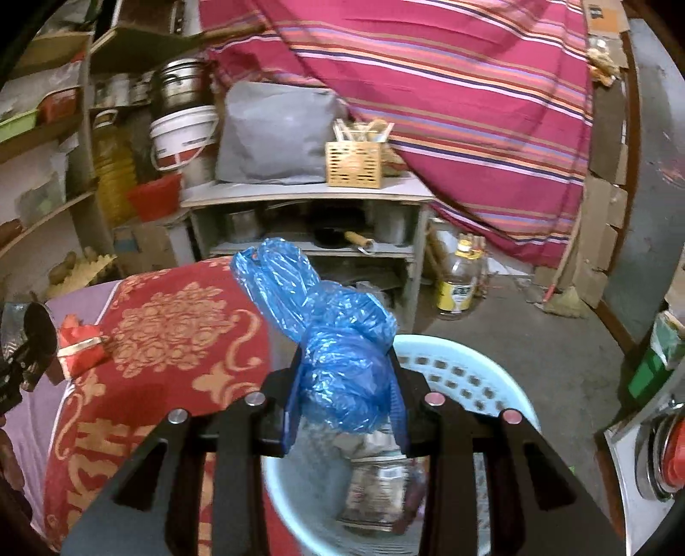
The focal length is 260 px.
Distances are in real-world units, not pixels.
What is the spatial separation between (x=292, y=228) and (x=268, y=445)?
95.4cm

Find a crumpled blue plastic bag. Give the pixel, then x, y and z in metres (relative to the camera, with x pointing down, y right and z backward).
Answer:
[330,342], at (0.025, -0.005, -0.106)

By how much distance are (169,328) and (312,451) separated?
0.859 ft

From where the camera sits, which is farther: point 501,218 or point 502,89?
point 501,218

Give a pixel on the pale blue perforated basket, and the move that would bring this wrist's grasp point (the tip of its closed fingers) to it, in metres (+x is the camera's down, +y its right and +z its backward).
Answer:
(463, 368), offset (0.063, 0.135, -0.138)

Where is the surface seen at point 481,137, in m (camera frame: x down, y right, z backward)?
(-0.569, 0.547, -0.832)

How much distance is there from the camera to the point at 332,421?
9.0 cm

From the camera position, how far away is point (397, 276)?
1.058 m

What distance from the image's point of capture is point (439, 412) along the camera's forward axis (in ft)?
0.223

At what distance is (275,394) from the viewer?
0.080 meters

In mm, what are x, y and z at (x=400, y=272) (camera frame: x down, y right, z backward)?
(-33, 226, -1042)

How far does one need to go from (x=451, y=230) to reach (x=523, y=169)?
0.461m

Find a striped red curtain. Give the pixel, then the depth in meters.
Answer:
[471,107], 0.774 meters

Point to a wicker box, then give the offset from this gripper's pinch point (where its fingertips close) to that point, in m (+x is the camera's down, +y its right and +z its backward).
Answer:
[353,165], offset (-0.348, 0.026, -0.534)

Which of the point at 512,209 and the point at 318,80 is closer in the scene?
the point at 318,80

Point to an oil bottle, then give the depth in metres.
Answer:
(458, 278), 0.970 metres

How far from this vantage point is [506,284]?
1.255 metres

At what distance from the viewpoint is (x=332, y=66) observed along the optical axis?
29.60 inches

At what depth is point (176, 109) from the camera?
68.1 cm

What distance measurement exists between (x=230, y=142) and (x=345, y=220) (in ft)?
1.690

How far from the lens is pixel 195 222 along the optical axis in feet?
2.500

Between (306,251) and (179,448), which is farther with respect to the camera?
(306,251)

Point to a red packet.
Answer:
(79,349)
